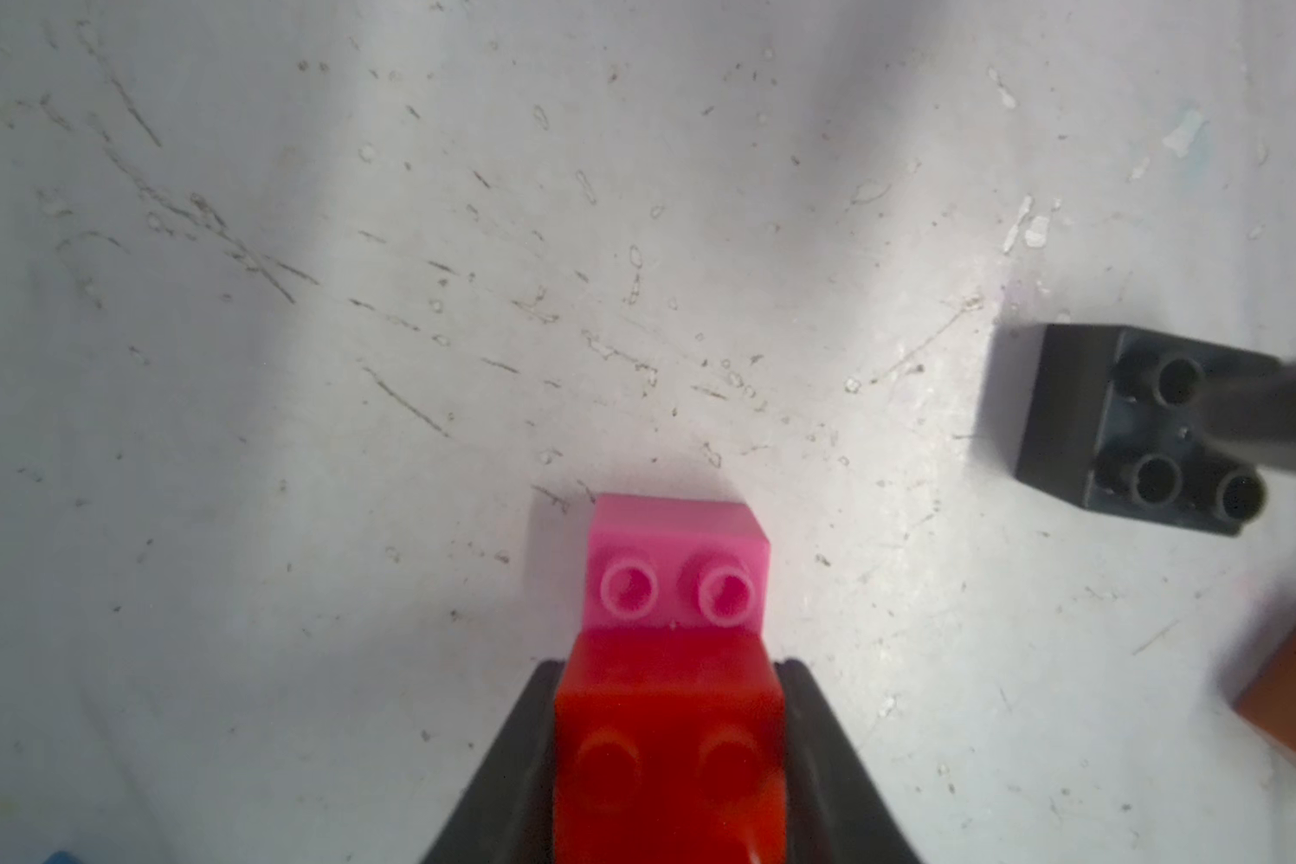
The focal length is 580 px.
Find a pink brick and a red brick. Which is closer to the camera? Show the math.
Pink brick: pixel (674, 564), depth ≈ 9.8 cm
Red brick: pixel (668, 751), depth ≈ 7.6 cm
Depths: 7.6 < 9.8
Answer: red brick
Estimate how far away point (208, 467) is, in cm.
11.3
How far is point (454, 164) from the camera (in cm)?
11.2
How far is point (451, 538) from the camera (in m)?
0.117
